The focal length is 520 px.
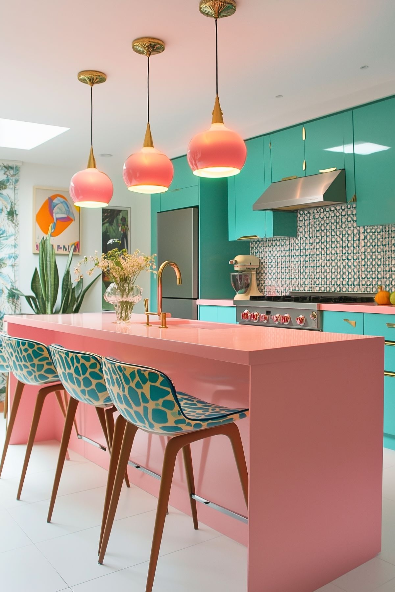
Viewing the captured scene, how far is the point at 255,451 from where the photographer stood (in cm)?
169

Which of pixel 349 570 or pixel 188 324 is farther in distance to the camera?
pixel 188 324

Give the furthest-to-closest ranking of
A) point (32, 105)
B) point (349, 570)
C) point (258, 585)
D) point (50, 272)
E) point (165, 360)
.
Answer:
point (50, 272) > point (32, 105) > point (165, 360) > point (349, 570) > point (258, 585)

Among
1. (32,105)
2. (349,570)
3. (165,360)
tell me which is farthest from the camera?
(32,105)

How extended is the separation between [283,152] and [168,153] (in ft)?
4.81

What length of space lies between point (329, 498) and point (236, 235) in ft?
11.4

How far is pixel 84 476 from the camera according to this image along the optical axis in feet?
9.84

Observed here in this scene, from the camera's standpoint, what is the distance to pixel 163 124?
4.45 meters

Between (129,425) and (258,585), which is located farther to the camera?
(129,425)

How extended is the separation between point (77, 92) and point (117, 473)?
2.73m

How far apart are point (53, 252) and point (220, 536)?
3.65m

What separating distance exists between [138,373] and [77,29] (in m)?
1.99

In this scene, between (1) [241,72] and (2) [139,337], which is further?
(1) [241,72]

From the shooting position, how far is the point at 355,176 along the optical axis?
155 inches

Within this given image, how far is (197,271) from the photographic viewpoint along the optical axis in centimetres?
528

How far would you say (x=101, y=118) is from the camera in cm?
425

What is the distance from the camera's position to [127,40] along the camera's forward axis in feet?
9.47

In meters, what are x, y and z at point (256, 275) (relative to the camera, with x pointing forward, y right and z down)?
(5.36, 0.61, -0.21)

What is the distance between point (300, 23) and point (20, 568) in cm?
285

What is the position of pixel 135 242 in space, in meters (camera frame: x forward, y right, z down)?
(6.35, -0.76, -0.66)

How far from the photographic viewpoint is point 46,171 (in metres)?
5.71

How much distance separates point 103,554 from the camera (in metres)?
2.05

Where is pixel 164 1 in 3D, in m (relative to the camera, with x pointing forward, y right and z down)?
(2.49, -0.16, -1.41)
